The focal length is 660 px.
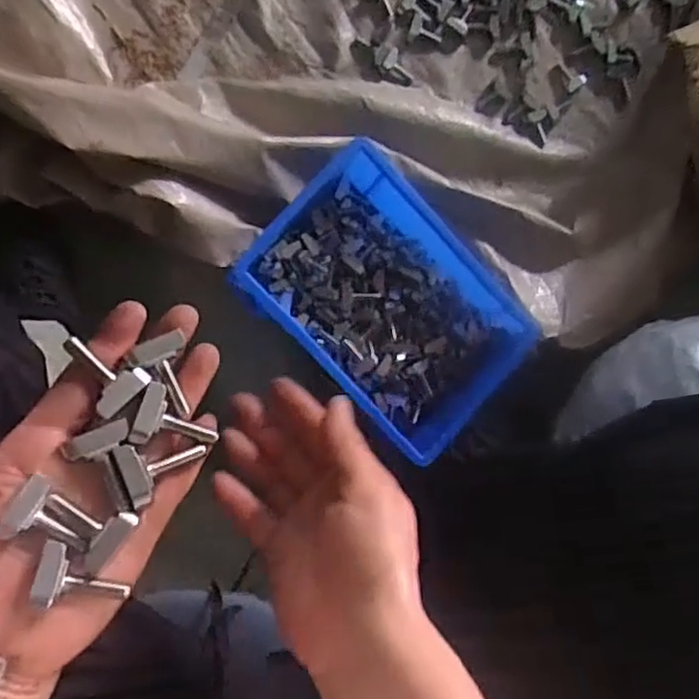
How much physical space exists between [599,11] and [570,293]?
312 millimetres

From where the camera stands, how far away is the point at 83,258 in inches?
23.19

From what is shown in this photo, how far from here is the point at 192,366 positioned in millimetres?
292

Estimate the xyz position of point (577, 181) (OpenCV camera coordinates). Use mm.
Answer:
(241, -178, 697)

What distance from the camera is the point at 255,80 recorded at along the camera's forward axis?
0.638 meters

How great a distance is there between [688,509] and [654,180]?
0.459m

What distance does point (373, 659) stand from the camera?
0.257 meters

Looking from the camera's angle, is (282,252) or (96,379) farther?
(282,252)

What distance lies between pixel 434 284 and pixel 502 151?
0.162m

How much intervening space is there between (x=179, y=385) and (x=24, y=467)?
0.222 feet

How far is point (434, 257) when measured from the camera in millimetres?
640

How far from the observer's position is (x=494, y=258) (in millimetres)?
654

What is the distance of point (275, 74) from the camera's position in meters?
0.652

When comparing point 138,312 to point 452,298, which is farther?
point 452,298

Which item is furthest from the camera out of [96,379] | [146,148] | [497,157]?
[497,157]

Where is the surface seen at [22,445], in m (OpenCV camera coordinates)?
(-0.131, 0.038, 0.264)

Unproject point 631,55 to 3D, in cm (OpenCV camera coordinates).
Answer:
(30.6, -31.8, 71.4)

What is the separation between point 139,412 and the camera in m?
0.272

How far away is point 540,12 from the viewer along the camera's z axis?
70.1 centimetres

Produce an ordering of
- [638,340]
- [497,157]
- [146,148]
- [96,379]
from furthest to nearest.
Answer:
[497,157]
[638,340]
[146,148]
[96,379]

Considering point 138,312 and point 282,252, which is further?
point 282,252

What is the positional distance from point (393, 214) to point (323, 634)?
455 mm

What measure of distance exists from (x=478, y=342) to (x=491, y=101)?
0.844ft
